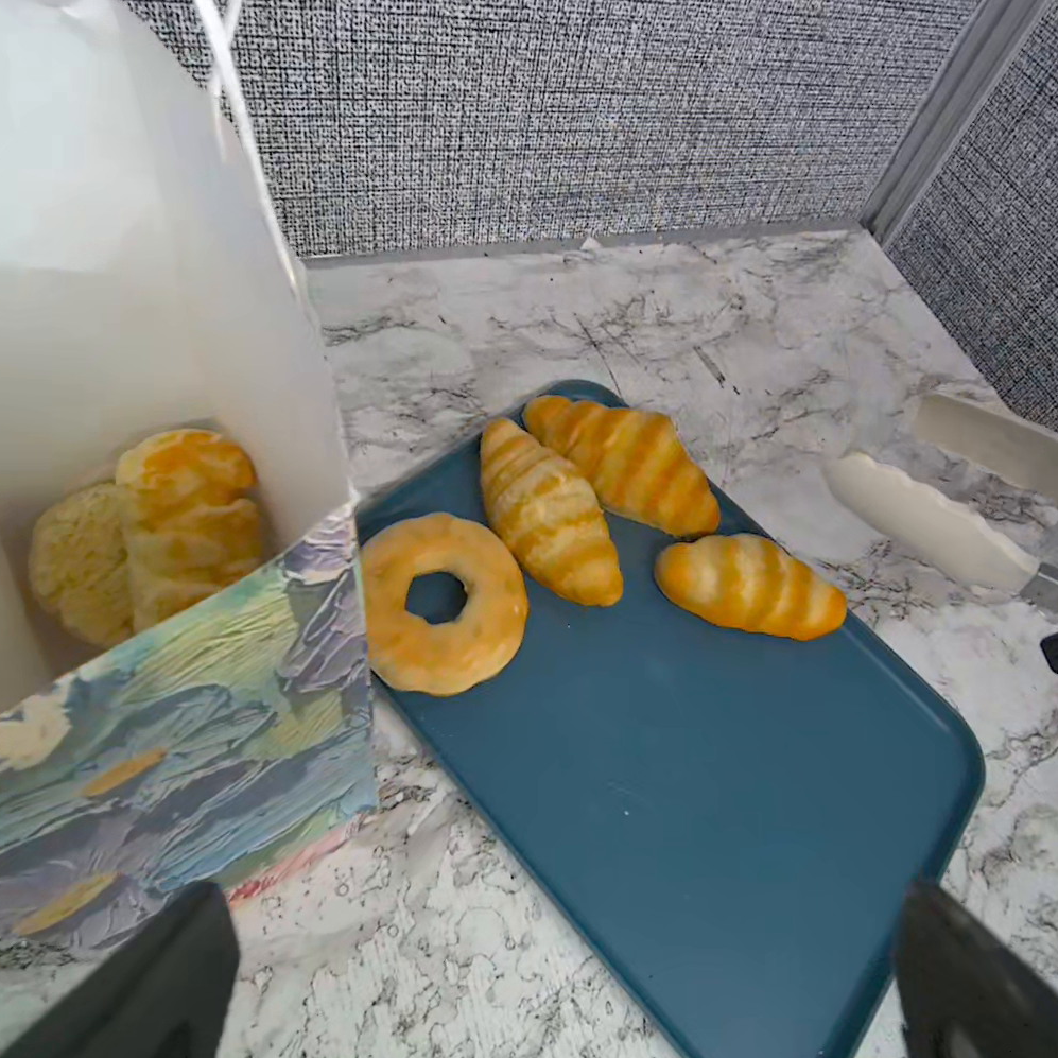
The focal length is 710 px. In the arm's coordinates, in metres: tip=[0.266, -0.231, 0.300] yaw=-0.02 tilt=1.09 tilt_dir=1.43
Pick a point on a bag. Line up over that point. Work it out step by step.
Bag: at (170, 745)
Spot straight below the gripper: (402, 1016)
Gap right in the picture: about -0.075 m
Gap up in the picture: about 0.045 m
Picture right, in the arm's axes = (cos(yaw), sin(yaw)) = (cos(-0.02), sin(-0.02)) = (1.000, -0.020)
Picture up, in the arm's axes = (-sin(yaw), cos(yaw)) = (0.020, 1.000)
Move = gap right * picture right + gap up * picture up = -0.075 * (1.000, -0.020) + 0.045 * (0.020, 1.000) = (-0.074, 0.046) m
Goal = tip + move = (0.266, -0.231) + (-0.074, 0.046) = (0.192, -0.185) m
Length of the move = sqrt((-0.074)^2 + 0.046^2) = 0.087 m
Already lined up (within 0.02 m)? 0.087 >= 0.02, so no
